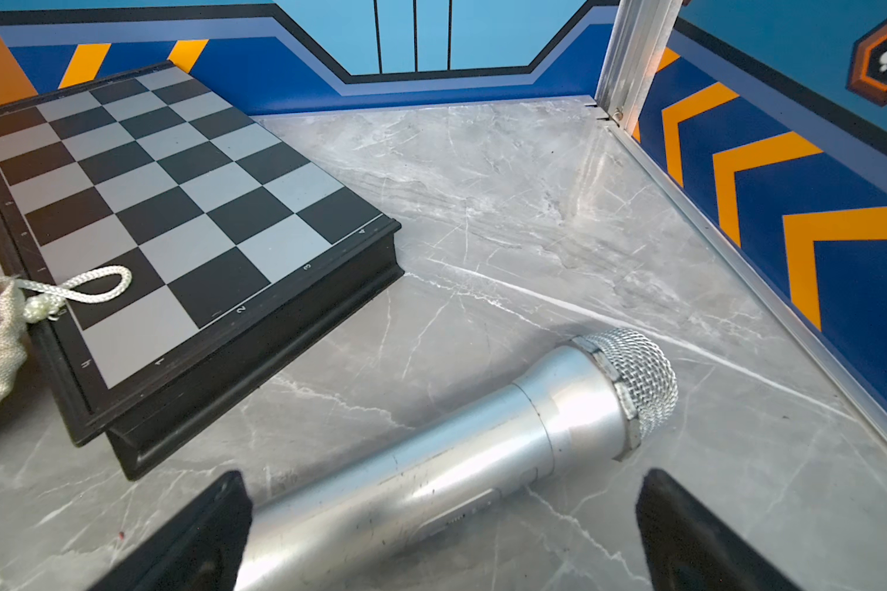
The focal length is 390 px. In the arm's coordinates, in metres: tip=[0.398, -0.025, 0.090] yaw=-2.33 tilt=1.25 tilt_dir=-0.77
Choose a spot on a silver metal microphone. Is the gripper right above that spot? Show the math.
Silver metal microphone: at (500, 440)
Going straight down, the gripper lands at: (440, 566)
Gap right in the picture ≈ 0.021 m
Gap up in the picture ≈ 0.031 m
Picture right, in the arm's axes = (cos(yaw), sin(yaw)) = (cos(-2.33), sin(-2.33)) = (-0.688, -0.725)
Picture up, in the arm's axes = (-sin(yaw), cos(yaw)) = (0.725, -0.688)
Move = gap right * picture right + gap up * picture up = 0.021 * (-0.688, -0.725) + 0.031 * (0.725, -0.688) = (0.008, -0.037) m
Target = tip + move = (0.398, -0.025) + (0.008, -0.037) = (0.406, -0.062) m
Length of the move = sqrt(0.008^2 + (-0.037)^2) = 0.038 m
Lined up (within 0.02 m)? 0.038 >= 0.02, so no
